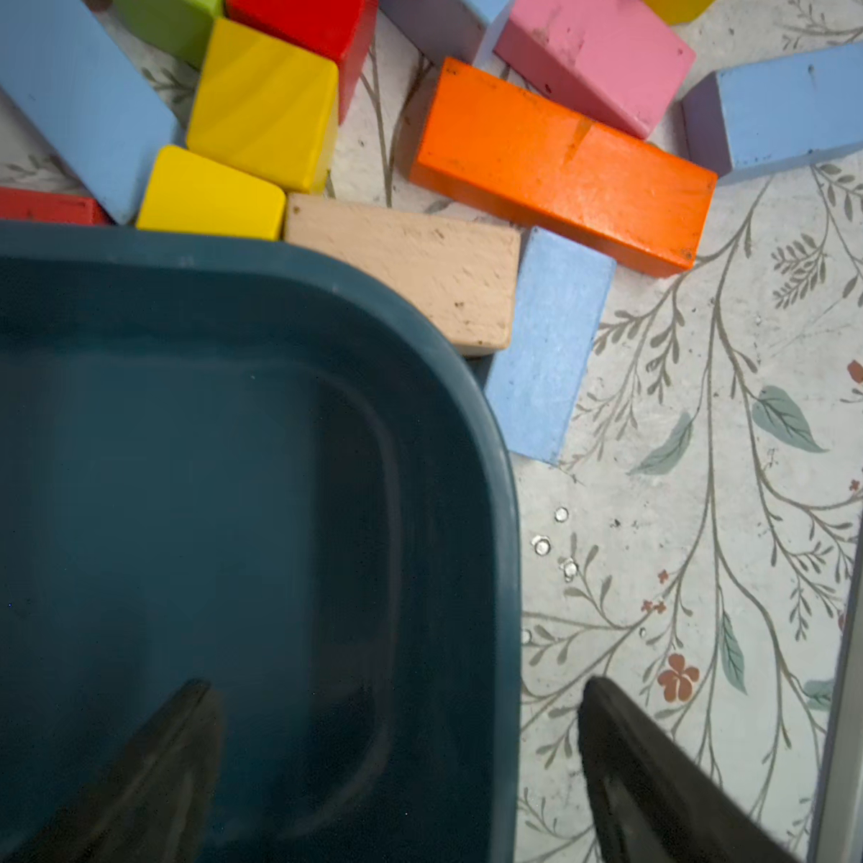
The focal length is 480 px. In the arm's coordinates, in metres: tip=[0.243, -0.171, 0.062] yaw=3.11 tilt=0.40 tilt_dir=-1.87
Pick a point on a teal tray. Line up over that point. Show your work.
Teal tray: pixel (126, 462)
Where the gripper would land: (394, 590)
Error right in the picture ≈ -0.074 m
Error up in the picture ≈ 0.038 m
Picture right, in the arm's axes = (cos(yaw), sin(yaw)) = (cos(3.11), sin(3.11)) = (-1.000, 0.032)
Picture up, in the arm's axes = (-sin(yaw), cos(yaw)) = (-0.032, -1.000)
Move = error right * picture right + error up * picture up = -0.074 * (-1.000, 0.032) + 0.038 * (-0.032, -1.000) = (0.073, -0.040) m
Goal = tip + move = (0.243, -0.171) + (0.073, -0.040) = (0.316, -0.211) m
Distance to move = sqrt(0.073^2 + (-0.040)^2) = 0.083 m
Already lined up (within 0.02 m)? 0.083 >= 0.02, so no
